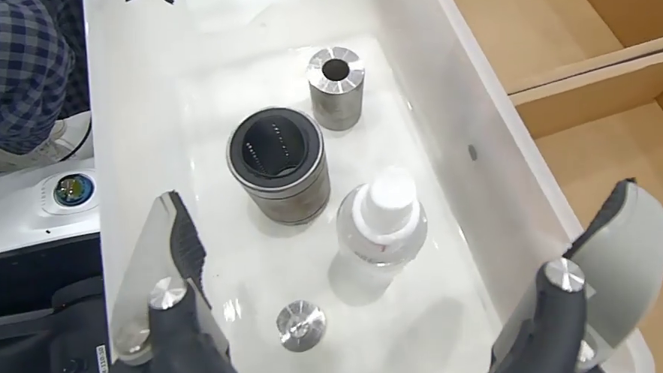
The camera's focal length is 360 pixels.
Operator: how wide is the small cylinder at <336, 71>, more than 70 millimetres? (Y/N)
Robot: N
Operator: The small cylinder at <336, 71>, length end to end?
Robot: about 55 millimetres
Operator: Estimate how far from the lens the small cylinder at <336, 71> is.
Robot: about 239 millimetres
